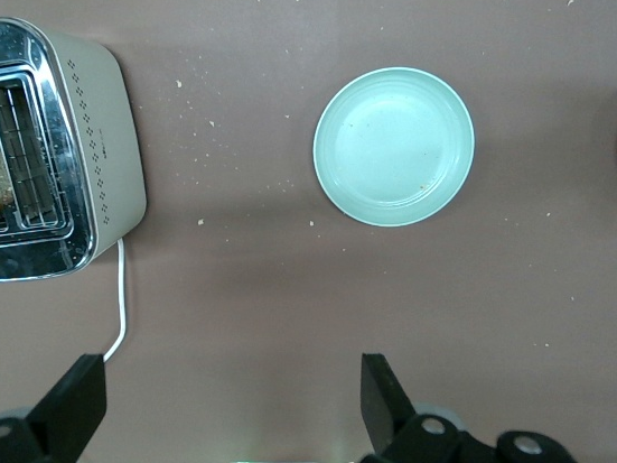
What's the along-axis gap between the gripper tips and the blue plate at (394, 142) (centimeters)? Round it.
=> 40
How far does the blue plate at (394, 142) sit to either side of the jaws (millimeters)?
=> right by 178
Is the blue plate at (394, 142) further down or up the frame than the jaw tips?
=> up
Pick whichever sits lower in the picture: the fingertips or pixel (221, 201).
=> the fingertips
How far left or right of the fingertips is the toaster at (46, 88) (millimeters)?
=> left by 186
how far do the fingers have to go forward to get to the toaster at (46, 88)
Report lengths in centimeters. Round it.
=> 24
